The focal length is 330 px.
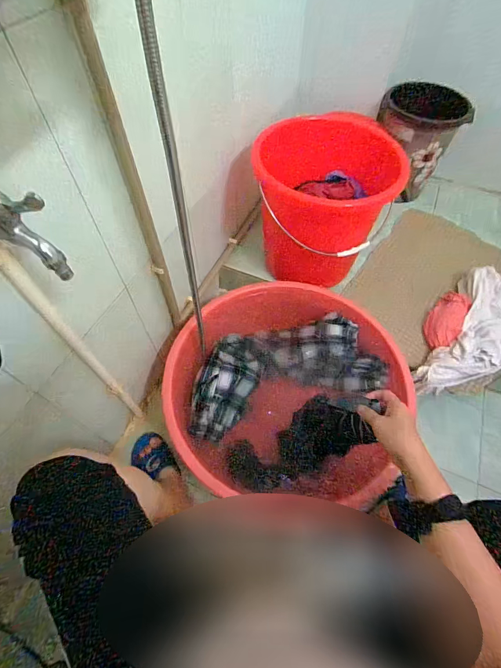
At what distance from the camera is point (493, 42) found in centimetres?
110.0

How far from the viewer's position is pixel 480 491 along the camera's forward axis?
2.847ft

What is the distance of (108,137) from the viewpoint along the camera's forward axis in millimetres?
495

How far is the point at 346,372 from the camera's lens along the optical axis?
2.710 ft

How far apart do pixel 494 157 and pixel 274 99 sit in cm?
89.1

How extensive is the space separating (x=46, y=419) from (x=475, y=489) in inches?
39.75

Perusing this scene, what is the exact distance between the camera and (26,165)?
1.339 ft

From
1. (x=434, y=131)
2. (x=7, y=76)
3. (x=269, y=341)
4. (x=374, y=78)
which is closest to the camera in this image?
(x=7, y=76)

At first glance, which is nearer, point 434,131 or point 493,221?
point 434,131

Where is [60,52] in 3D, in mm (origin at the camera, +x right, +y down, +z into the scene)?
(-221, -327, 393)

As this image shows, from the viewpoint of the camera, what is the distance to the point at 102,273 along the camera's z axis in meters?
0.59

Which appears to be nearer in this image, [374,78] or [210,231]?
[210,231]

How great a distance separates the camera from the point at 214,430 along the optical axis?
740 mm

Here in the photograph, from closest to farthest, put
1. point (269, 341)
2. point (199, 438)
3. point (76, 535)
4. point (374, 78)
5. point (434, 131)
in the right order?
point (76, 535), point (199, 438), point (269, 341), point (434, 131), point (374, 78)

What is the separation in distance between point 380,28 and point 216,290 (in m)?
0.97

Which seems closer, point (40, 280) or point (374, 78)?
point (40, 280)

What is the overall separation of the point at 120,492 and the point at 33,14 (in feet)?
1.88

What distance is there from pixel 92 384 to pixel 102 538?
0.979ft

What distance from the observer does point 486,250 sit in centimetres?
110.5

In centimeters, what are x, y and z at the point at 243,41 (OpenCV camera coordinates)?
(-2.0, -90.3, 103.5)

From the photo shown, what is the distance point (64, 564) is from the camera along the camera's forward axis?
0.40 metres

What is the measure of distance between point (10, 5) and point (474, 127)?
153.7 centimetres

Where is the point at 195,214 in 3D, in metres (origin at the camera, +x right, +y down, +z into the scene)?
(-0.148, -0.323, 0.906)
